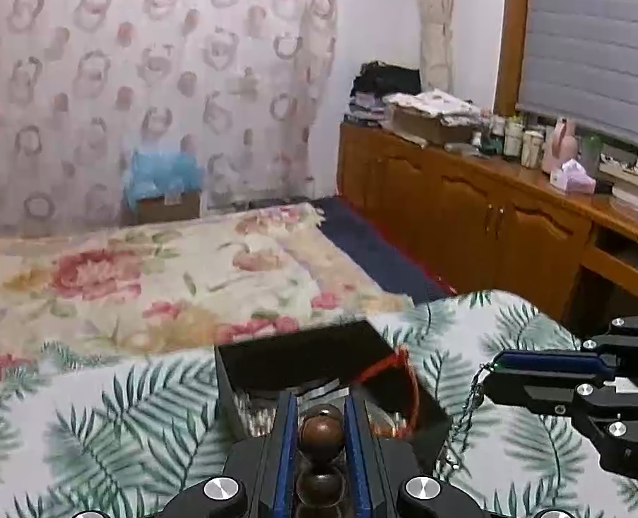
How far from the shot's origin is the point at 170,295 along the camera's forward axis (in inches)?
39.71

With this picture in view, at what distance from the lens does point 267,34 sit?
1.940 m

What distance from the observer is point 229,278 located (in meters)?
1.104

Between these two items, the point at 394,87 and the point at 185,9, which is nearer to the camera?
the point at 185,9

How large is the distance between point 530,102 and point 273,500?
6.987 feet

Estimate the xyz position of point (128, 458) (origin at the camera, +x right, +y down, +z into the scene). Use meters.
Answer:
(-0.138, 0.140, 0.267)

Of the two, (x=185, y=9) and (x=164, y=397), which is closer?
(x=164, y=397)

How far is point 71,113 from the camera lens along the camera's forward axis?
5.466ft

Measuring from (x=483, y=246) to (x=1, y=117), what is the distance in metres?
2.131

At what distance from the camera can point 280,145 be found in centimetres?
219.9

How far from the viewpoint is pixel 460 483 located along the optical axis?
0.885 feet

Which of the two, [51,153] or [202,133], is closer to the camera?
[51,153]

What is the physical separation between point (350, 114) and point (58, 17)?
160.0cm

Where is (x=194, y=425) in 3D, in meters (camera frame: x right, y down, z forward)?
(-0.095, 0.125, 0.303)

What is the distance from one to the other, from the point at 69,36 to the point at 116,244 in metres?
1.114

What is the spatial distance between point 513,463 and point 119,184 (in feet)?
6.666

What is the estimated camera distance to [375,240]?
1.365 meters

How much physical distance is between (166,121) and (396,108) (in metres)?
1.079

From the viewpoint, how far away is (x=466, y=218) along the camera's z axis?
64.87 inches

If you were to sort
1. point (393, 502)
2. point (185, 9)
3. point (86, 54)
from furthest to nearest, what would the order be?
point (185, 9), point (86, 54), point (393, 502)

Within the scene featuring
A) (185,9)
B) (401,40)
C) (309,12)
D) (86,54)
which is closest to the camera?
(86,54)

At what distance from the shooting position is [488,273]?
1579 mm

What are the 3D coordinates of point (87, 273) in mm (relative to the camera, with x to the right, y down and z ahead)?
(-631, 28, 1070)
